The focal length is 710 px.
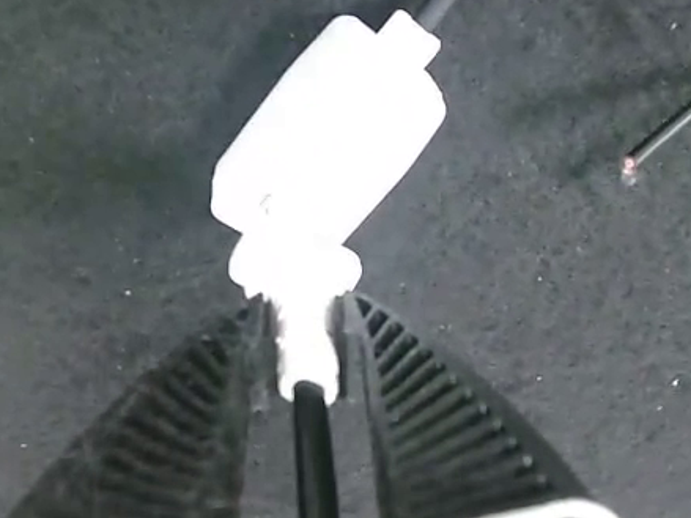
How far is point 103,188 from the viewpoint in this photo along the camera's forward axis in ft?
0.530

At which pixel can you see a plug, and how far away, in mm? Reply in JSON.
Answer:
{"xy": [301, 364], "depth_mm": 124}

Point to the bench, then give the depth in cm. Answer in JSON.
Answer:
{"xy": [48, 40], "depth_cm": 14.2}

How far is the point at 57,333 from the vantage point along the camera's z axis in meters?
0.183

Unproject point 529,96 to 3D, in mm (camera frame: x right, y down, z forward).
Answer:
(42, -37, 161)

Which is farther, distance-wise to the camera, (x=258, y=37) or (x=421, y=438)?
(x=258, y=37)

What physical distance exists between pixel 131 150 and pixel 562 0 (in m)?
0.099

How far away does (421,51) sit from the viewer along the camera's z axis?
143 mm

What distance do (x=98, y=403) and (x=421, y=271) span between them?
0.095 m

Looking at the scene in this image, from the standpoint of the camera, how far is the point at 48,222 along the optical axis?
165mm

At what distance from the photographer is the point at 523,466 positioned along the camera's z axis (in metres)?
0.090

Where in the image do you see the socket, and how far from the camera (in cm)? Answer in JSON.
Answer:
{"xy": [331, 144], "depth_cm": 14.2}

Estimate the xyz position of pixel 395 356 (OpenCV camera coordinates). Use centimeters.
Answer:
(0.8, 1.5, 11.3)

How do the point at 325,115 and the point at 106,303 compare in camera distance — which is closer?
the point at 325,115

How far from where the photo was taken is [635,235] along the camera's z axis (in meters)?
0.186

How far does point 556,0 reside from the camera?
15.0cm

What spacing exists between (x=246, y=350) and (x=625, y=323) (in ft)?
0.428

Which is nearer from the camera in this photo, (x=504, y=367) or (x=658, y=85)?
(x=658, y=85)

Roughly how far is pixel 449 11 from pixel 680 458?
0.176m

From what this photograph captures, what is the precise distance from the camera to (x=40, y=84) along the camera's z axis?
0.147m
